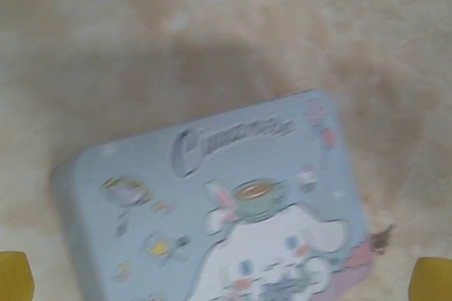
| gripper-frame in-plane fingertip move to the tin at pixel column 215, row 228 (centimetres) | 0.3 to the left; 5.6 down |
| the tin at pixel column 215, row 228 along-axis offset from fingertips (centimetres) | 8.4 |
